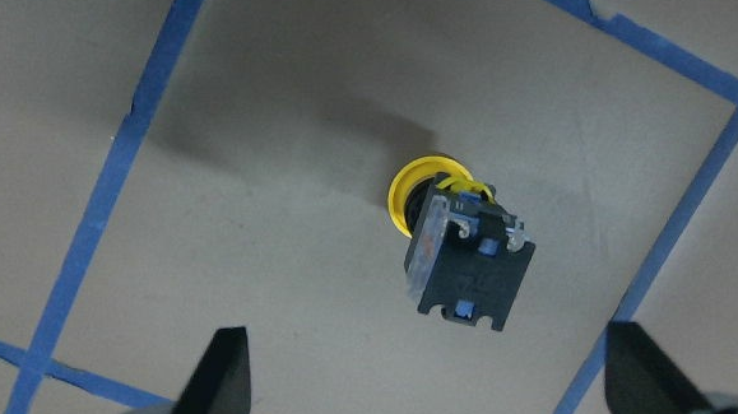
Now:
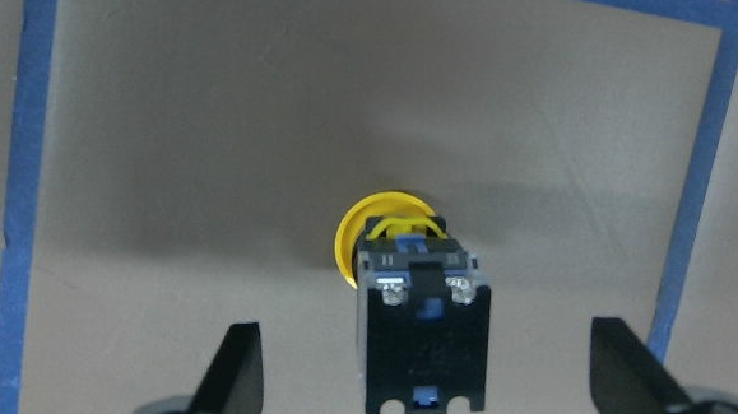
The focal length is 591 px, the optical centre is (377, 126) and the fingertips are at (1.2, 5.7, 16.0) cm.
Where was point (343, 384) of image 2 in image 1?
[362, 298]
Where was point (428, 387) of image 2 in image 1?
[468, 303]
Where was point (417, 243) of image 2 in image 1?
[475, 201]
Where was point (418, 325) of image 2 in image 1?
[477, 256]
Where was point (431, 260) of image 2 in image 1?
[495, 214]
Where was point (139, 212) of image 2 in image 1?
[244, 116]
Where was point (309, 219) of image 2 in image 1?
[374, 162]
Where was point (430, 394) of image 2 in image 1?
[467, 309]
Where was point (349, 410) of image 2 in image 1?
[360, 318]
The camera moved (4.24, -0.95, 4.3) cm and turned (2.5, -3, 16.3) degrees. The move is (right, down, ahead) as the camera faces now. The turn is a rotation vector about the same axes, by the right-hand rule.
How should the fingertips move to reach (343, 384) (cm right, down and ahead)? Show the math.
Same point in image 1: (362, 298)
Lens distortion: small
With the camera's turn undone = (362, 298) rotated by (-2.5, 3, -16.3) degrees = (446, 319)
Disparity in x = 446 − 343 = 103 px
Pixels from centre = 446 − 377 = 69 px
Depth = (focal length × move right − pixels from centre × move ahead) ÷ disparity = (591 × 4.24 − 69 × 4.3) ÷ 103 = (2505.84 − 296.7) ÷ 103 = 2209.14 ÷ 103 = 21.4 cm
Right of the camera = (x − centre x) × depth ÷ focal length = (343 − 377) × 21.4 ÷ 591 = -1.2 cm
Down from the camera = (y − centre y) × depth ÷ focal length = (384 − 126) × 21.4 ÷ 591 = 9.3 cm
Offset = (right, down, depth) − fingertips = (-1.2, 9.3, 21.4) − (1.2, 5.7, 16.0) = (-2.4, 3.6, 5.4) cm
Is that point where the fingertips would close? no
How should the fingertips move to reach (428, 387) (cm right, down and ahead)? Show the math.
Same point in image 1: (468, 303)
Lens distortion: small
With the camera's turn undone = (468, 303) rotated by (-2.5, 3, -16.3) degrees = (552, 295)
Disparity in x = 552 − 428 = 124 px
Pixels from centre = 552 − 377 = 175 px
Depth = (focal length × move right − pixels from centre × move ahead) ÷ disparity = (591 × 4.24 − 175 × 4.3) ÷ 124 = (2505.84 − 752.5) ÷ 124 = 1753.34 ÷ 124 = 14.1 cm
Right of the camera = (x − centre x) × depth ÷ focal length = (428 − 377) × 14.1 ÷ 591 = 1.2 cm
Down from the camera = (y − centre y) × depth ÷ focal length = (387 − 126) × 14.1 ÷ 591 = 6.2 cm
Offset = (right, down, depth) − fingertips = (1.2, 6.2, 14.1) − (1.2, 5.7, 16.0) = (0.0, 0.5, -1.9) cm
Is that point where the fingertips would close? yes
